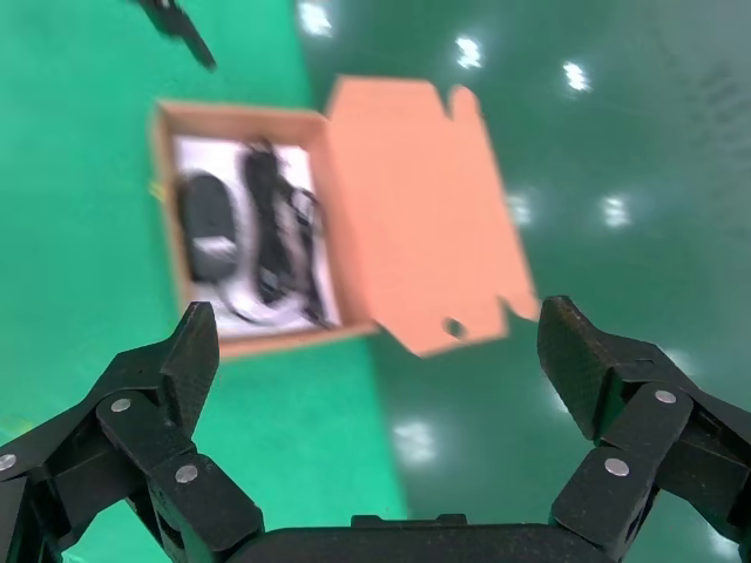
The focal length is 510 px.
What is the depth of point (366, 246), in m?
0.55
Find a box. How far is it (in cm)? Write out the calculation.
Pixel: (426, 252)
Edges: (328, 105), (359, 334)
Size in the image = sqrt((359 - 328)^2 + (334 - 105)^2) = 231 px
Physical size: about 25.9 cm
Distance from the camera = focal length * physical size / size in the image = 510 * 25.9 / 231 = 57.2 cm
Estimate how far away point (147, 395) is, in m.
0.11
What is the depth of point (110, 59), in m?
0.52
